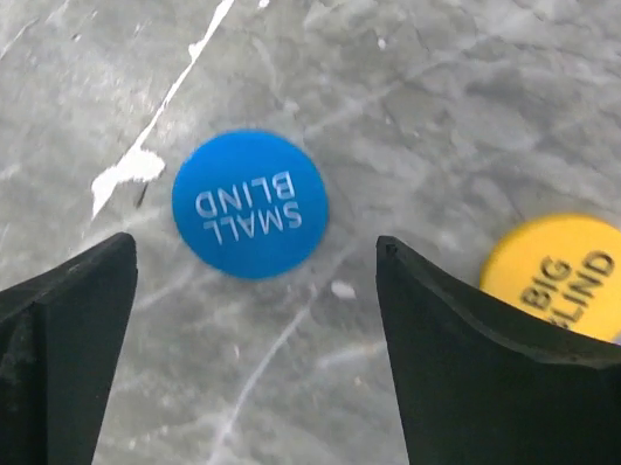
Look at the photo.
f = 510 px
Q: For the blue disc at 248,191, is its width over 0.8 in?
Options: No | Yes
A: Yes
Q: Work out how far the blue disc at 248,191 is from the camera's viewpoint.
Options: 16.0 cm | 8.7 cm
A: 16.0 cm
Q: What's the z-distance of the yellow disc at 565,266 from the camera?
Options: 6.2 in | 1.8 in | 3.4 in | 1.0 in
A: 6.2 in
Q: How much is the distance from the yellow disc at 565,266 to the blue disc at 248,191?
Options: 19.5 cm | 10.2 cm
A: 10.2 cm
